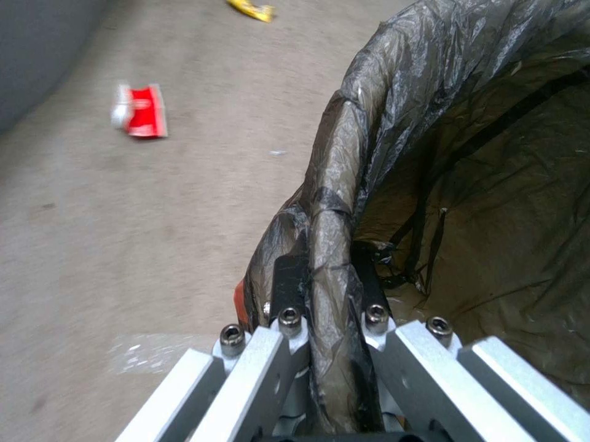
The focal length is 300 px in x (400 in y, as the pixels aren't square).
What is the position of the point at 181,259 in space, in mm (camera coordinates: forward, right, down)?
(485, -183, 46)

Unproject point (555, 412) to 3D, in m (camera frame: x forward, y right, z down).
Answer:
(0.064, 0.057, 0.031)

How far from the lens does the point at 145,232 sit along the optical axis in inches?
19.63

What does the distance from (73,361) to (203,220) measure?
0.236 metres

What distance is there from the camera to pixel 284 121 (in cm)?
66.7

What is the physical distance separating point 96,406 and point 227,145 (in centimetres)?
37.9

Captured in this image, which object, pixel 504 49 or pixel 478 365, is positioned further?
pixel 504 49

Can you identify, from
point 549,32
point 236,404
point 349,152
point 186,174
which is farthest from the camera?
point 186,174

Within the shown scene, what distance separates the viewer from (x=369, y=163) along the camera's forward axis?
0.131 meters

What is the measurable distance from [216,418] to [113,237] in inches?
20.37

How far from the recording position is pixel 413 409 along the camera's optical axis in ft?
0.270

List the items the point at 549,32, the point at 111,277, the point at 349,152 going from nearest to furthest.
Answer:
the point at 349,152
the point at 549,32
the point at 111,277

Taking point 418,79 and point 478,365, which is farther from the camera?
point 418,79

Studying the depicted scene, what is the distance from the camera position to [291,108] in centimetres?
69.1

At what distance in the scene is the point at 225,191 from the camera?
21.40 inches

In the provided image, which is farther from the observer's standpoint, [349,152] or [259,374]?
[349,152]

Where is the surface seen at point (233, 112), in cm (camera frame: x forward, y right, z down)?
(63.9, -13.0, -17.6)

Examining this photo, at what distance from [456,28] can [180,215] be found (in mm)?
467

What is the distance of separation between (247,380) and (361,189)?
0.082 m

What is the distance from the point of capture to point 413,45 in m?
0.127

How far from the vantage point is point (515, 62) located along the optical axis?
0.473ft

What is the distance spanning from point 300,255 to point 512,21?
0.128 meters

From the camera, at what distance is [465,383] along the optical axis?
70 mm
